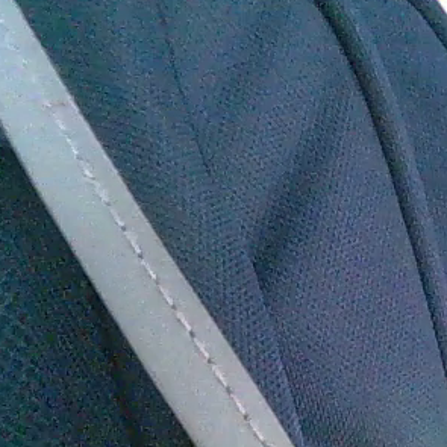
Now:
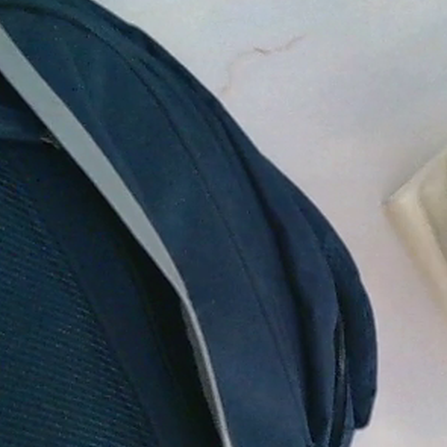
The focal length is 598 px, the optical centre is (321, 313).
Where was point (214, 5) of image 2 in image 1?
out of view
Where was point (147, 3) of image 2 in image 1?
out of view
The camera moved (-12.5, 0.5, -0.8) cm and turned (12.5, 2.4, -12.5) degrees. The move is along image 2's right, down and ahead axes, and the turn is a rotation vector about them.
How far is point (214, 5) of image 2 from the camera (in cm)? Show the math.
Same point in image 1: out of view, so can't triangulate
Estimated depth ≈ 33.8 cm
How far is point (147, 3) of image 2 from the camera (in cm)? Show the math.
Same point in image 1: out of view, so can't triangulate
Estimated depth ≈ 31.1 cm
